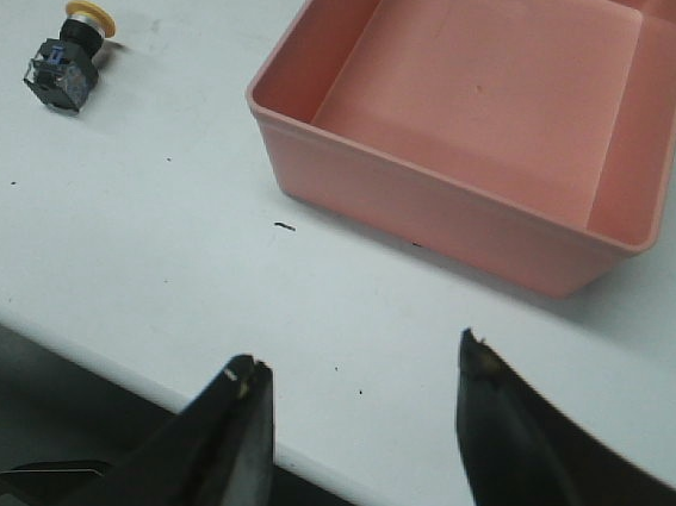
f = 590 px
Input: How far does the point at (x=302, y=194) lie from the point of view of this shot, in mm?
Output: 410 mm
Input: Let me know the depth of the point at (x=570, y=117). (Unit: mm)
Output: 456 mm
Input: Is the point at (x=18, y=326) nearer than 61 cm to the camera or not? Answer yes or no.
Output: yes
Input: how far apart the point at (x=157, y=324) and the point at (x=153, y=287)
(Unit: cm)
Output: 2.6 cm
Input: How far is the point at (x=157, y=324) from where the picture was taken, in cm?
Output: 37.8 cm
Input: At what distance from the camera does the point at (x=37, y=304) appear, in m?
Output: 0.381 m
